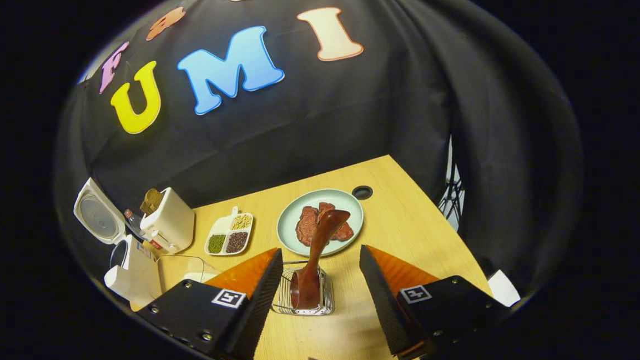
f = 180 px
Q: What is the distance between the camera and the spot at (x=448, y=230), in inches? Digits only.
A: 11.4
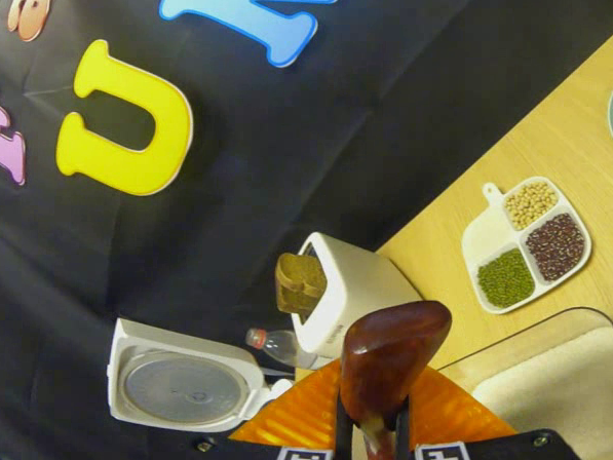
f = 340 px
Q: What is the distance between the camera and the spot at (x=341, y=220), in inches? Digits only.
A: 26.3
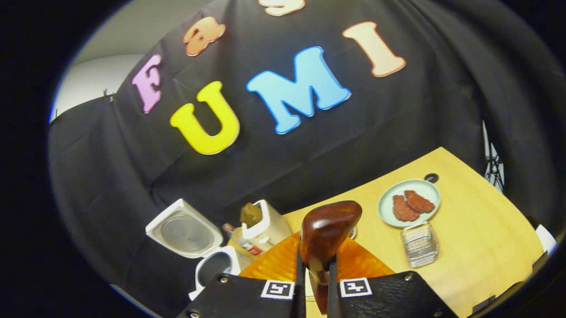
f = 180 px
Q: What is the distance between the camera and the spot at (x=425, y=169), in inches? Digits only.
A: 20.6
